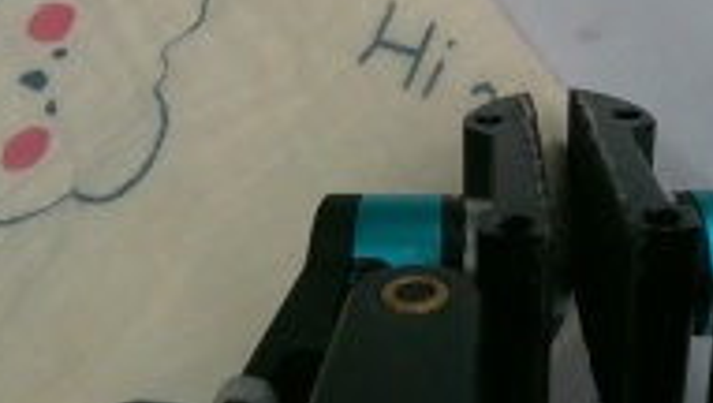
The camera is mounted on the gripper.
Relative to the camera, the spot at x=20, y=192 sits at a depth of 140 mm.
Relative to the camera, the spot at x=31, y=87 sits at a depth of 147 mm.
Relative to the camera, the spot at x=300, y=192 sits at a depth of 104 mm.
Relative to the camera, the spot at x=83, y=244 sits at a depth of 132 mm.
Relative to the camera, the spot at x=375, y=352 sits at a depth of 65 mm.
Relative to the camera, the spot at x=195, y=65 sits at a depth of 138 mm.
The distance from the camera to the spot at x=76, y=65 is 146 mm.
